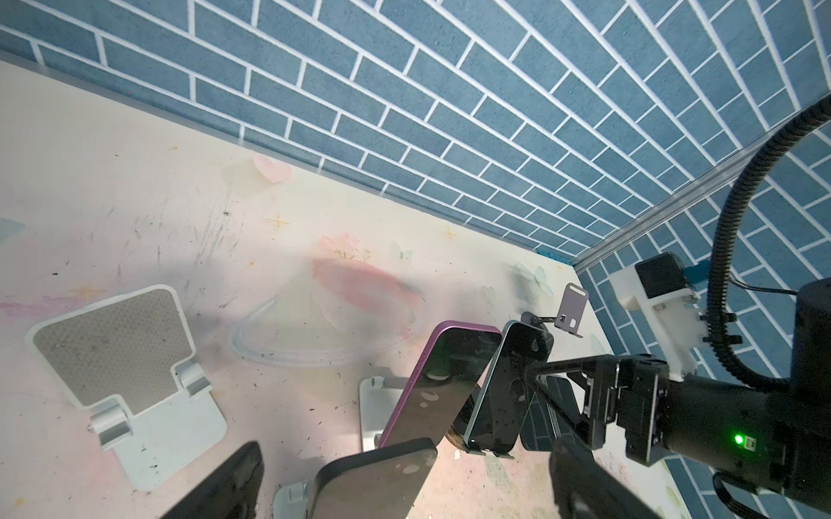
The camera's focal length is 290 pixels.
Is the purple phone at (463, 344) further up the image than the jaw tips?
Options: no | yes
yes
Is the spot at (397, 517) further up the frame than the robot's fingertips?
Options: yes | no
no
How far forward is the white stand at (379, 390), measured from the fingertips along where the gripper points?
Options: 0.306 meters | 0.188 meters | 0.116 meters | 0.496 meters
0.188 meters
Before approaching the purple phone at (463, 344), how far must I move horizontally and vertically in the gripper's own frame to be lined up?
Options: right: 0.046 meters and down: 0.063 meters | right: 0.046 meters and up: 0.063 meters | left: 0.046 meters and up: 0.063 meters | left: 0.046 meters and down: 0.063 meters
right: 0.046 meters and down: 0.063 meters
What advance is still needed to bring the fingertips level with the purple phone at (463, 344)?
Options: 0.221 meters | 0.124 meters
0.124 meters
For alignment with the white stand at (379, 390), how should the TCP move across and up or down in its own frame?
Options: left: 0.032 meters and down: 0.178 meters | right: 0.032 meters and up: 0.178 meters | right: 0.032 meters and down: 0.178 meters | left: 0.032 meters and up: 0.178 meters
left: 0.032 meters and down: 0.178 meters
